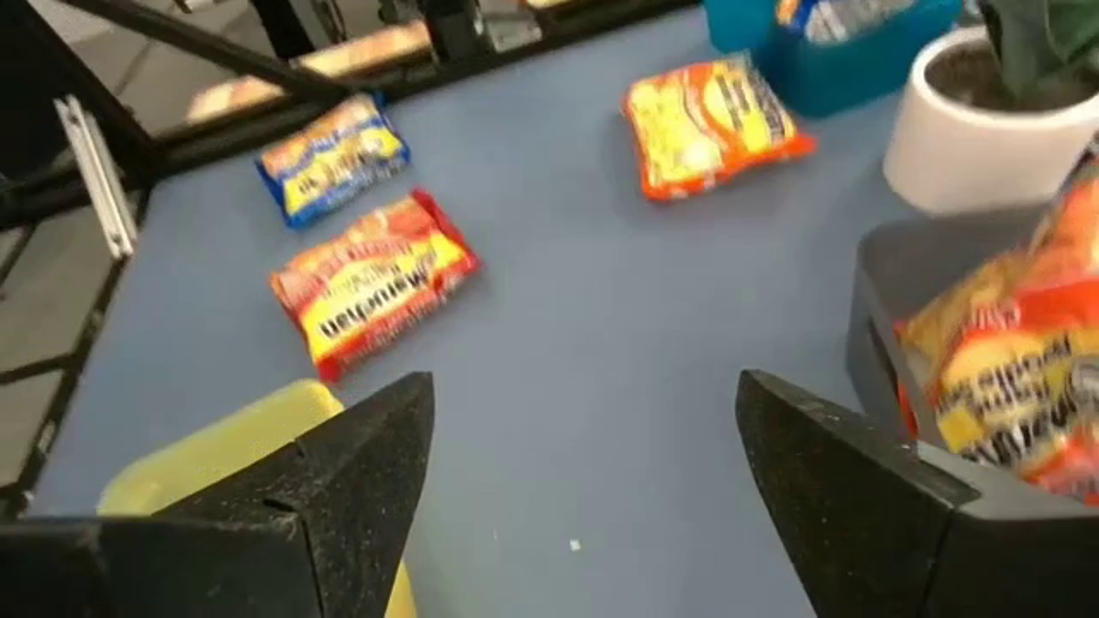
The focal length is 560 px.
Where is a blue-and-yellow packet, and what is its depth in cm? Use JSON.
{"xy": [346, 153], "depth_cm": 50.4}
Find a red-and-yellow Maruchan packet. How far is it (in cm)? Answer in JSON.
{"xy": [356, 289], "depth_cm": 37.3}
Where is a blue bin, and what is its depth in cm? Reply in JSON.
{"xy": [826, 78], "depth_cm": 40.6}
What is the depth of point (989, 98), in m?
0.314
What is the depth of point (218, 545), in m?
0.047
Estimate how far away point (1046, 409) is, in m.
0.191
